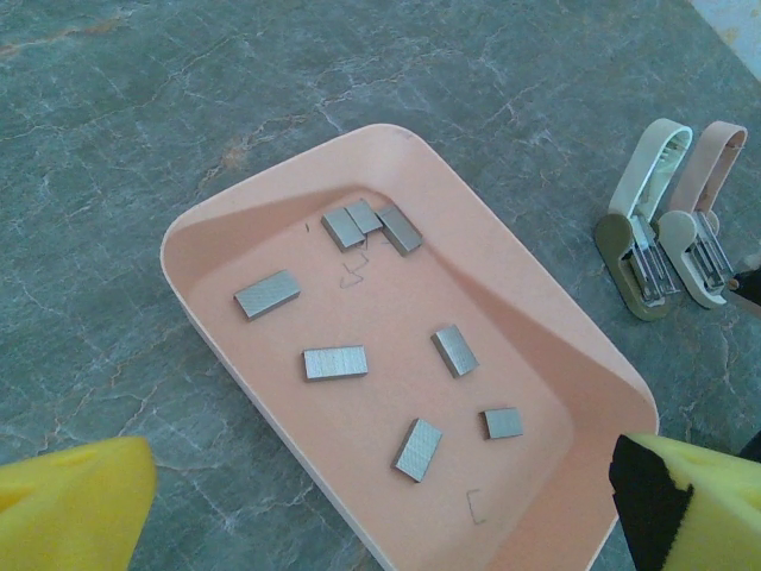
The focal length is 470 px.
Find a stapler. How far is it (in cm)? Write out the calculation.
Location: (624, 234)
Edge pixels: (631, 310), (648, 127)
Size in pixels = √((648 - 631)² + (310 - 127)²) = 184 px
Physical size ≈ 10.4 cm
Depth = focal length · physical size / size in pixels = 470 · 10.4 / 184 = 26.6 cm
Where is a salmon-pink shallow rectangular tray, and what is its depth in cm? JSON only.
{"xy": [521, 502], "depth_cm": 20.2}
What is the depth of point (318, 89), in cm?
27.1
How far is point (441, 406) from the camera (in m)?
0.209
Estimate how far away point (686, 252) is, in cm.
30.4
